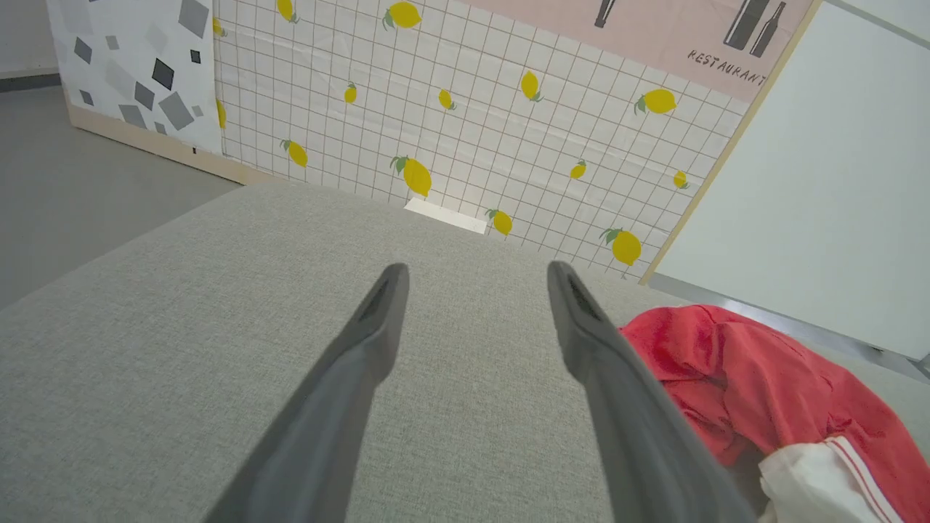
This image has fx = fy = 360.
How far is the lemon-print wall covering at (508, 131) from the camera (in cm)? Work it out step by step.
Real span ≈ 124.1 cm
Endpoints: (214, 43), (699, 188)
Span in the image = √((699 - 214)² + (188 - 43)²) = 506 px
Distance from the camera = focal length × real span / span in the image = 360 × 124.1 / 506 = 88.3 cm
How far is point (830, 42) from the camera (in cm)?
80.6
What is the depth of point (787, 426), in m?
0.22
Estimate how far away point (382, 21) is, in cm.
77.8
